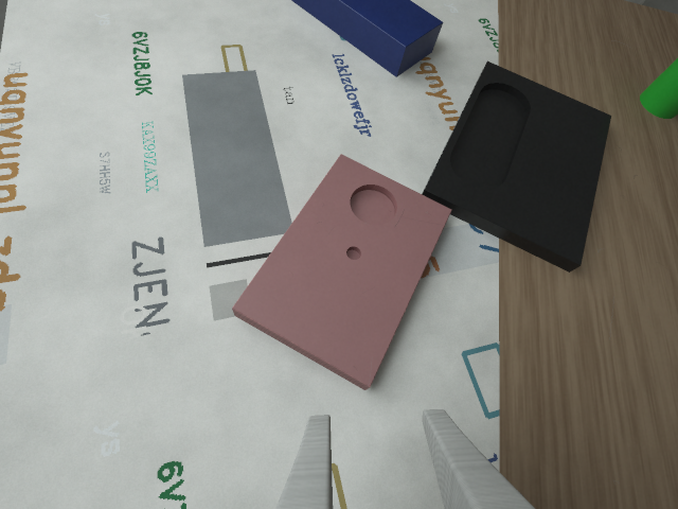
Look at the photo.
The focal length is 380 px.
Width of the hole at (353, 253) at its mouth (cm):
1
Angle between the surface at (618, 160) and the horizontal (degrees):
0
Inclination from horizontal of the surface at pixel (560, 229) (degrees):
0
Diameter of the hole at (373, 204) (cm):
3
